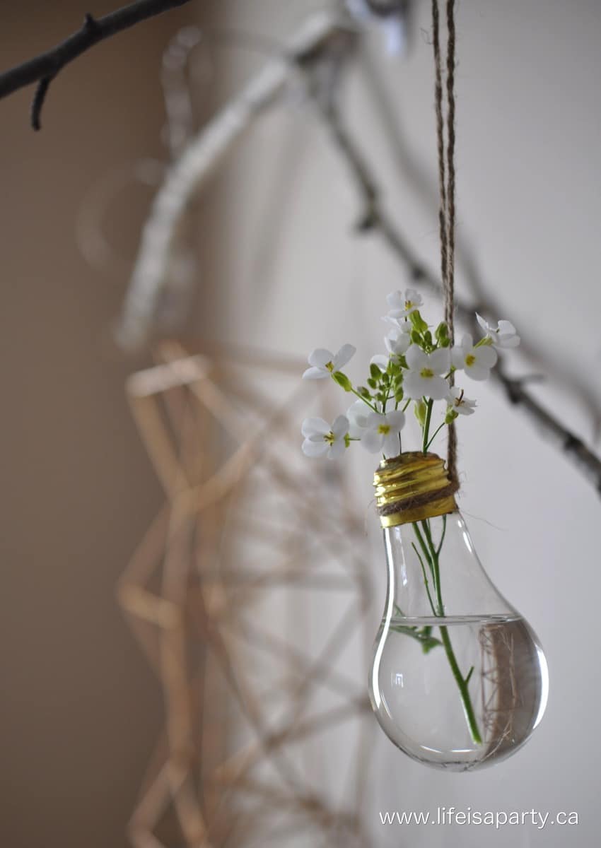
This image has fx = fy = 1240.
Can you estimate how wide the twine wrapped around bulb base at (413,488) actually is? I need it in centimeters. 2.6 cm
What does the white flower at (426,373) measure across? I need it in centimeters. 1.6 cm
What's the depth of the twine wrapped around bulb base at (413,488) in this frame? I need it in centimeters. 39.8 cm
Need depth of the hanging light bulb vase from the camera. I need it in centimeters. 39.3 cm
